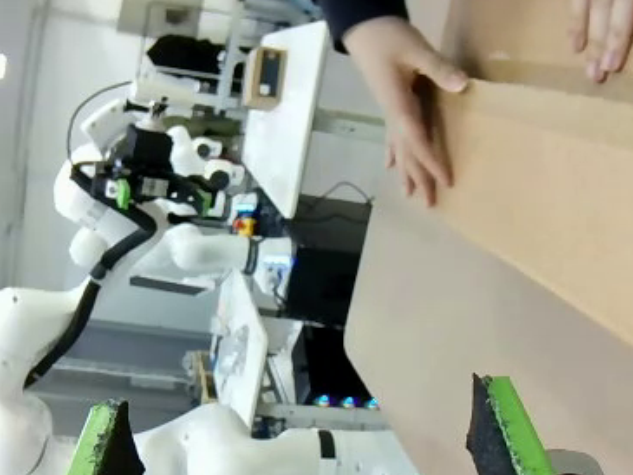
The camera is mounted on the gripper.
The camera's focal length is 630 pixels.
viewer distance to the box seen at <621, 195>: 0.32 metres
camera range to pixel <564, 247>: 0.37 metres
farther target (pixel <340, 418>, pixel <156, 28>): Pixel <156, 28>
depth excess of pixel <170, 363> over pixel <271, 84>: 3.95 metres
pixel <85, 18> observed depth: 5.89 metres
lens-to-pixel <73, 70> distance: 5.90 metres
